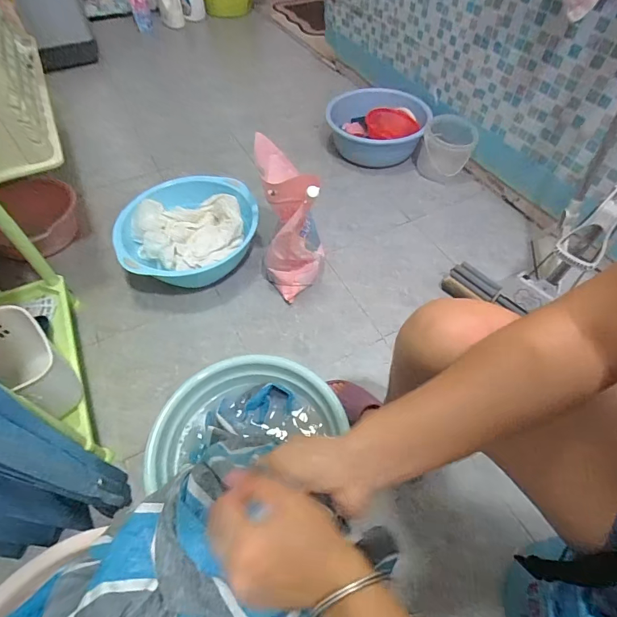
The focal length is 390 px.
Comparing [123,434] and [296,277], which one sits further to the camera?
[296,277]

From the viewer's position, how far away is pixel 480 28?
108.1 centimetres

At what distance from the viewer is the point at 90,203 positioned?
141.7cm

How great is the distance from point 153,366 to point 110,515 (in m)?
0.30

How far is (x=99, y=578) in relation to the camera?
1.567 ft

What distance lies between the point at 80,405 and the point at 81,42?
2.18 meters

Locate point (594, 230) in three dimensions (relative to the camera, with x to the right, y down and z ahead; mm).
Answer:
(541, -147, 728)

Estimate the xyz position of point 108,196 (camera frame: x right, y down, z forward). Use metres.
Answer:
(-0.730, -0.407, 1.403)

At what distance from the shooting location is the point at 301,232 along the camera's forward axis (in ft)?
3.20

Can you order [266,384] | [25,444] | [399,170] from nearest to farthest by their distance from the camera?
[25,444] < [266,384] < [399,170]

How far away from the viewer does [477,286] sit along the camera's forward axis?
93.8cm

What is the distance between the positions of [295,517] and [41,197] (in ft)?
3.69

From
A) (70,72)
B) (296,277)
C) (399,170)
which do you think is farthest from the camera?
(70,72)

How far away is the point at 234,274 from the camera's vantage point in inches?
41.00

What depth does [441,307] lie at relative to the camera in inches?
15.51

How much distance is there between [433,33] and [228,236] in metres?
0.99

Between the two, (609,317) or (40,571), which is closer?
(609,317)

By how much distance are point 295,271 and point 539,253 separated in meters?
0.65

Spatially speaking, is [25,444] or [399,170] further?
[399,170]

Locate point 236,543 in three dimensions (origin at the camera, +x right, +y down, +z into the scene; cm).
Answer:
(-4.9, 15.9, 26.1)

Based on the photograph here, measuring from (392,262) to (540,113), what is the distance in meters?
0.55

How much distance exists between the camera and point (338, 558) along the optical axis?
0.27 meters

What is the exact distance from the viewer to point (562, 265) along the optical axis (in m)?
0.78
